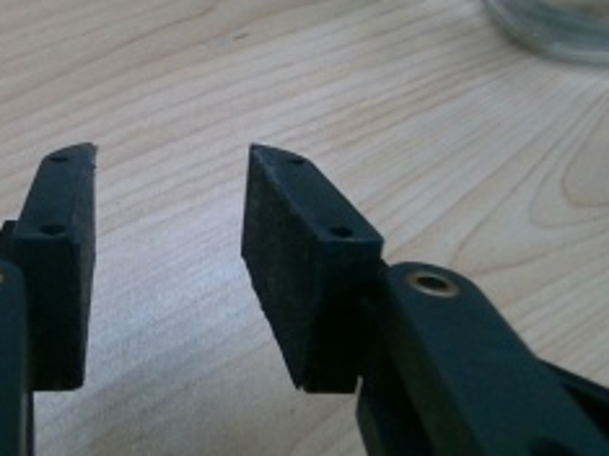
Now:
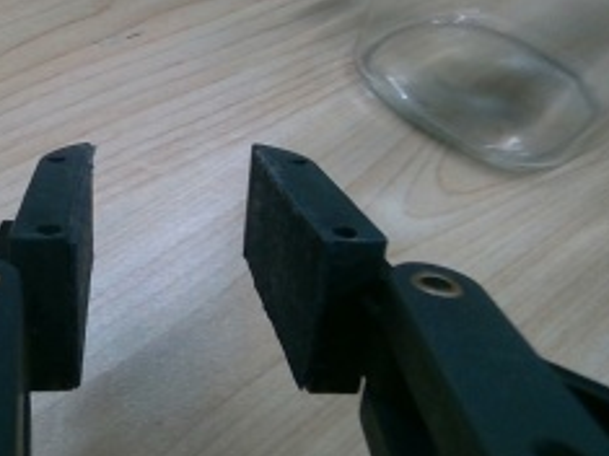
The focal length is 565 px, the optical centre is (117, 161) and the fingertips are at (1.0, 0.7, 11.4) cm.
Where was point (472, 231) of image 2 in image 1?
[605, 244]
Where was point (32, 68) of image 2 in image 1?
[142, 65]
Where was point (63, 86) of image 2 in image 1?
[174, 84]
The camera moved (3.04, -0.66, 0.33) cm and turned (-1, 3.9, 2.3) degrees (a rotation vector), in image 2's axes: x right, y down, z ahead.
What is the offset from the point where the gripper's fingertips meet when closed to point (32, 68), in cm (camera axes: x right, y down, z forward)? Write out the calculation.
Match in image 1: (142, 65)
Lens distortion: small
With the camera's turn undone = (142, 65) rotated by (1, -3.9, -2.3) degrees = (99, 55)
Disparity in x = 99 - 32 = 67 px
Pixels from centre = 99 - 117 = -18 px
Depth = (focal length * move right - pixels from centre * move ahead) / disparity = (565 * 3.04 - (-18) * 0.33) / 67 = (1717.6 - (-5.94)) / 67 = 1723.54 / 67 = 25.7 cm
Right of the camera = (x - centre x) * depth / focal length = (32 - 117) * 25.7 / 565 = -3.9 cm
Down from the camera = (y - centre y) * depth / focal length = (68 - 161) * 25.7 / 565 = -4.2 cm
From the fingertips = (right, down, depth) - fingertips = (-3.9, -4.2, 25.7) - (1.0, 0.7, 11.4) = (-4.9, -4.9, 14.3) cm
Between the fingers? no
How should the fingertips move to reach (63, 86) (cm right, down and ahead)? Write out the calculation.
Match in image 1: (174, 84)
Lens distortion: small
With the camera's turn undone = (174, 84) rotated by (1, -3.9, -2.3) degrees = (132, 73)
Disparity in x = 132 - 63 = 69 px
Pixels from centre = 132 - 117 = 15 px
Depth = (focal length * move right - pixels from centre * move ahead) / disparity = (565 * 3.04 - 15 * 0.33) / 69 = (1717.6 - 4.95) / 69 = 1712.65 / 69 = 24.8 cm
Right of the camera = (x - centre x) * depth / focal length = (63 - 117) * 24.8 / 565 = -2.4 cm
Down from the camera = (y - centre y) * depth / focal length = (86 - 161) * 24.8 / 565 = -3.3 cm
From the fingertips = (right, down, depth) - fingertips = (-2.4, -3.3, 24.8) - (1.0, 0.7, 11.4) = (-3.4, -4.0, 13.4) cm
Between the fingers? no
